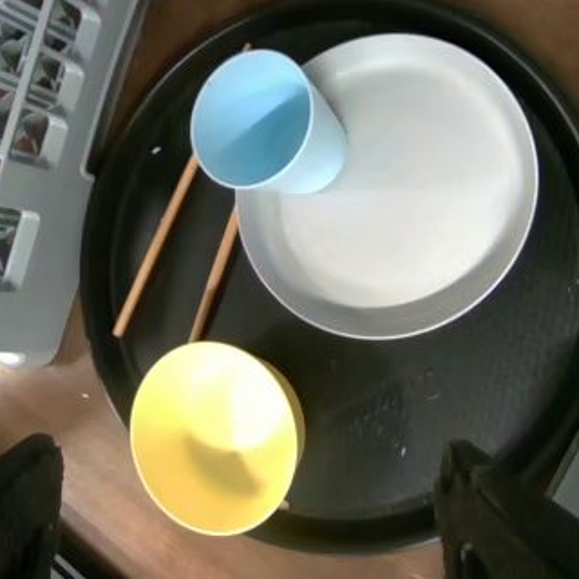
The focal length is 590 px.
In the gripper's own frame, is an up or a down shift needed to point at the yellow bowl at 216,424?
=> down
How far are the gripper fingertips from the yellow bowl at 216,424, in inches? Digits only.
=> 13
